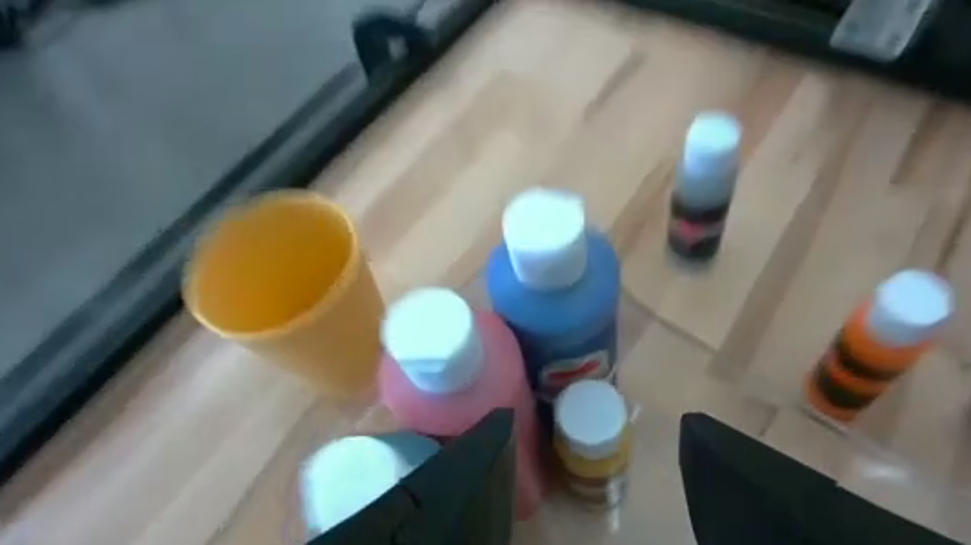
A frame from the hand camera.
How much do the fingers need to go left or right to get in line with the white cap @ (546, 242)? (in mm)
10 mm to the left
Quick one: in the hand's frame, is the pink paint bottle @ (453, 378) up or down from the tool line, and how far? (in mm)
20 mm down
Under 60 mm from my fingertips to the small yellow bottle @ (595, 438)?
nope
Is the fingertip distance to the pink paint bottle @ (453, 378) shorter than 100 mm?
yep
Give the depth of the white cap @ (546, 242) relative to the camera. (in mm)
185 mm
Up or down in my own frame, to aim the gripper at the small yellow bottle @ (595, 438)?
down
